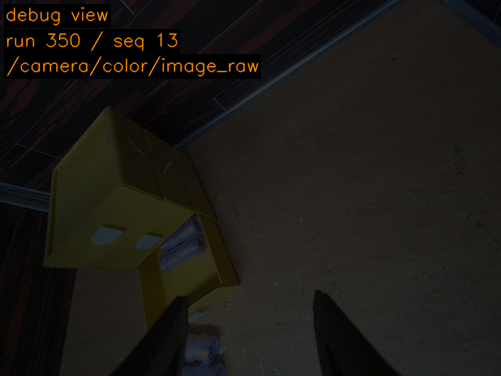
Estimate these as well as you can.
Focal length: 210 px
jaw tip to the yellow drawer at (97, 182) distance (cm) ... 33.2
